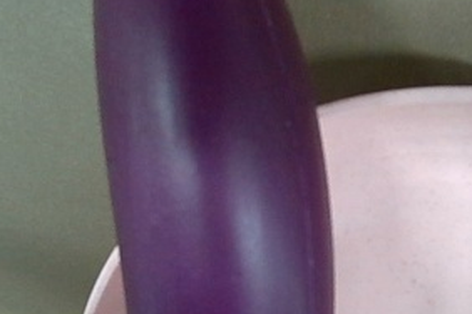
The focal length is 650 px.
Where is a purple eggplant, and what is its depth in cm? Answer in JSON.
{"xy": [218, 182], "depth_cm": 9.4}
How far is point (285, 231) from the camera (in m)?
0.100
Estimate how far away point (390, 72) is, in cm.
15.7
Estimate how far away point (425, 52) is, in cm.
15.4
